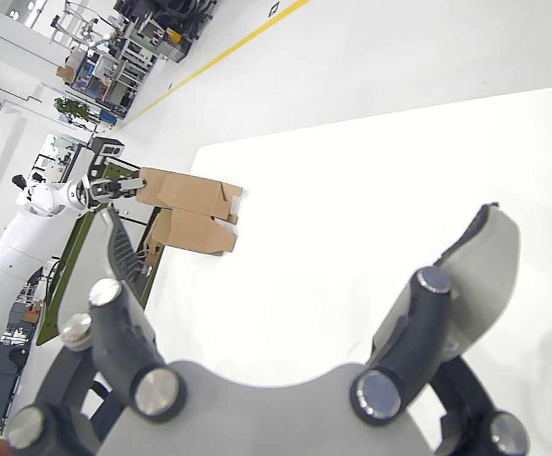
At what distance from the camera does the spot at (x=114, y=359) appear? 0.069 meters
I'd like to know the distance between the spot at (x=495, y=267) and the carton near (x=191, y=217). 0.567 meters
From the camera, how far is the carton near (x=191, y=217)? 0.591 meters
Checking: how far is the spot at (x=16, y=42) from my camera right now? 4.197 meters
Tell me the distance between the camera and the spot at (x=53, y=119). 5.376 meters
